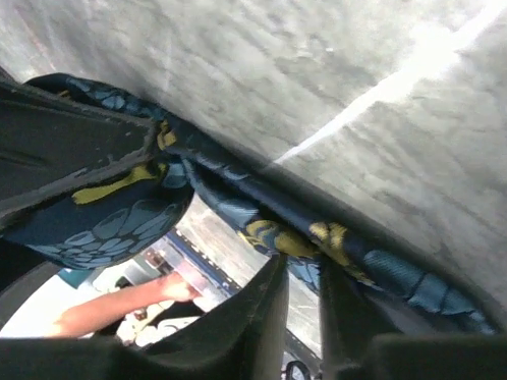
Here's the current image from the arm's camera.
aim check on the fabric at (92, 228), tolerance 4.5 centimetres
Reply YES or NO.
NO.
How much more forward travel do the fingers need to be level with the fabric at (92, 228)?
1.1 centimetres.
